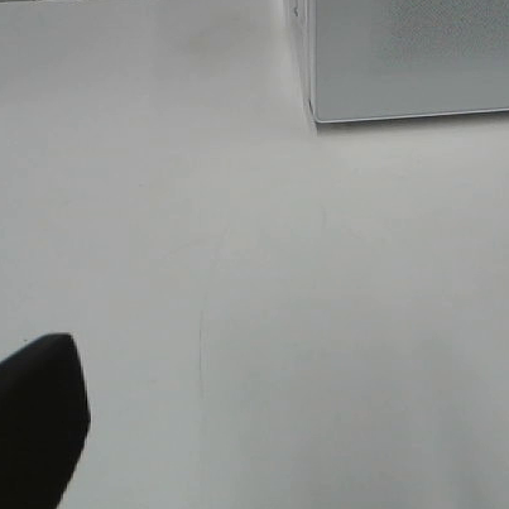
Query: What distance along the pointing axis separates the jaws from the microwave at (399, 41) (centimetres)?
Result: It's 40.3 cm.
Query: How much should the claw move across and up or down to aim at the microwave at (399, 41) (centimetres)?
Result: Roughly 6.1 cm right and 4.6 cm up.
